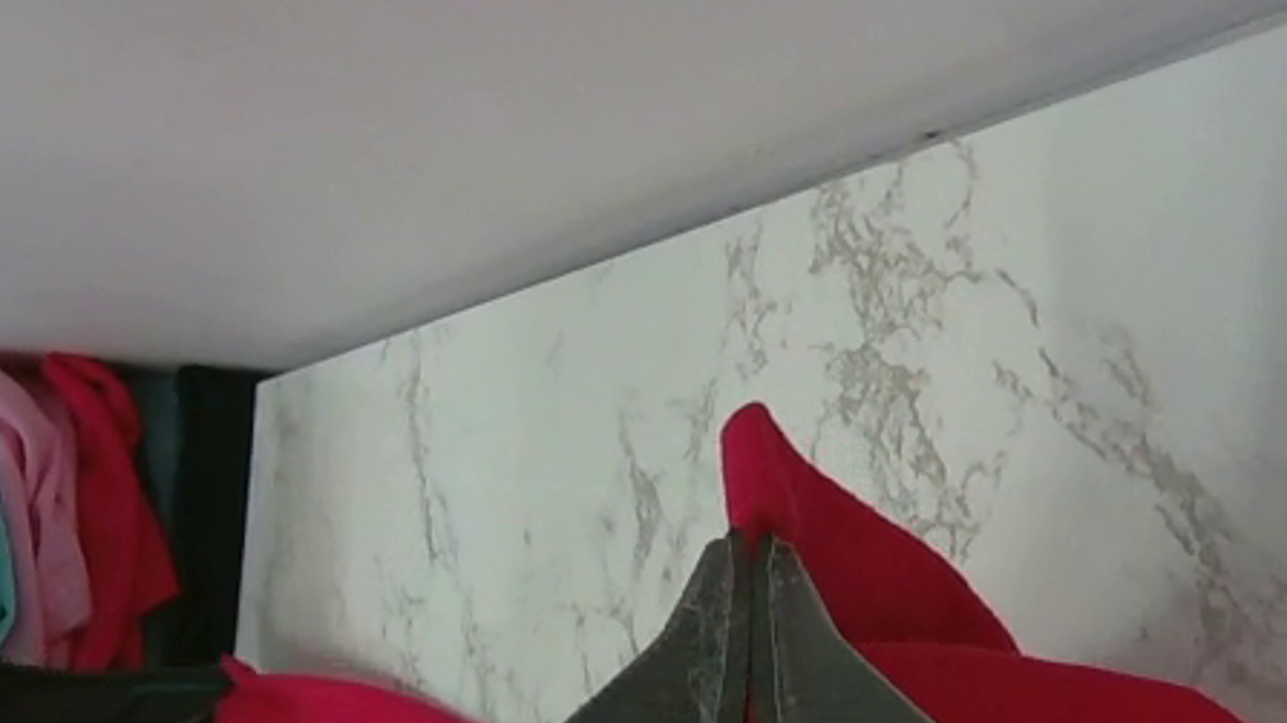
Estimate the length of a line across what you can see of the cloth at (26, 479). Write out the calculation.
Physical size ~ 14.4 cm
Edges: (7, 373), (55, 637)
Apparent size = sqrt((55 - 7)**2 + (637 - 373)**2) = 268 px
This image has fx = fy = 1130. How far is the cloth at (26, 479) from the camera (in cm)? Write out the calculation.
Depth = focal length * physical size / apparent size = 1130 * 14.4 / 268 = 60.7 cm
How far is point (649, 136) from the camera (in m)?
0.302
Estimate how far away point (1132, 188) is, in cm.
23.0
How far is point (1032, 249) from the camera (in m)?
0.248
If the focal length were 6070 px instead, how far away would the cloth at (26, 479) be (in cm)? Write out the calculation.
Depth = focal length * physical size / apparent size = 6070 * 14.4 / 268 = 326.1 cm
